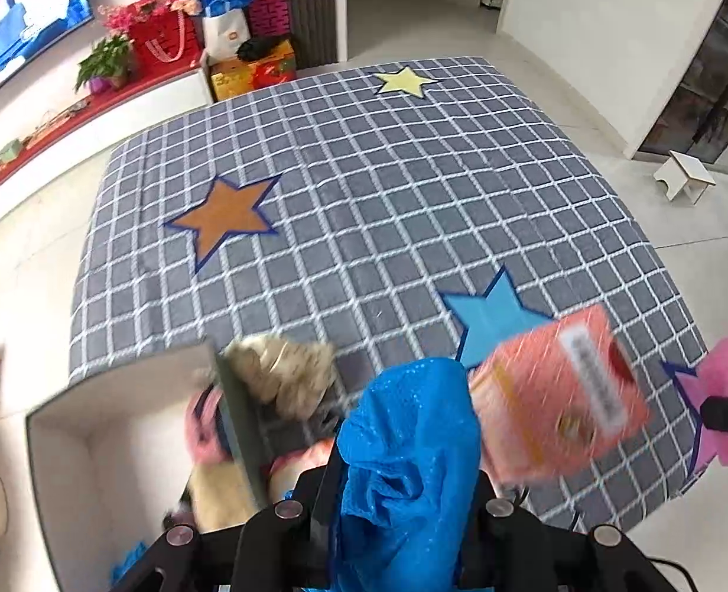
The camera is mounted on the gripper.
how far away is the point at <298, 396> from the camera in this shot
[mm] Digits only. 281
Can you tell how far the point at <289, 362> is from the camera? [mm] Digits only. 257
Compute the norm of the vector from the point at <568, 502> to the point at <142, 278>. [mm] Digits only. 502
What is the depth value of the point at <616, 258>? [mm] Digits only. 371
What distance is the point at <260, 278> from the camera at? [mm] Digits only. 367
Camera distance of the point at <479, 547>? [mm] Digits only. 62
